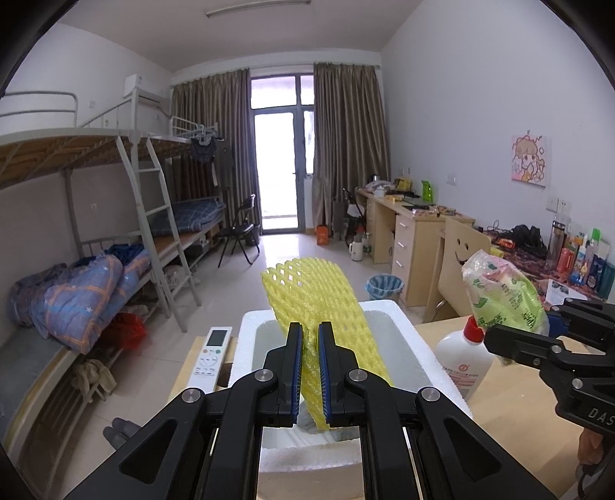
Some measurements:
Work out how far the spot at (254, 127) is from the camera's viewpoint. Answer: 2.98 m
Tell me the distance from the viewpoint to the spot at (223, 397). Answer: 0.07 m
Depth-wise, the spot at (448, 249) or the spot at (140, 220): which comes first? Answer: the spot at (448, 249)
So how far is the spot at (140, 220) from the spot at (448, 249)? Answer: 1.84 m
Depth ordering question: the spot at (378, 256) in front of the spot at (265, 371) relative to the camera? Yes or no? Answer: no
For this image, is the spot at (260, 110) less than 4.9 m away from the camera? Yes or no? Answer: yes
